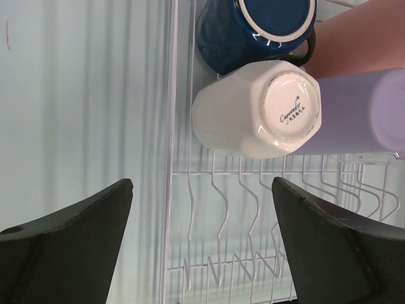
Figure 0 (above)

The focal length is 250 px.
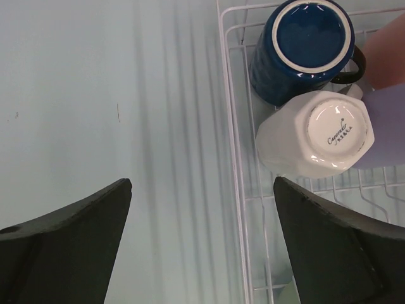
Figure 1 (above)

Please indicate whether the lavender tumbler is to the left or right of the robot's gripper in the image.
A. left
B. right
B.

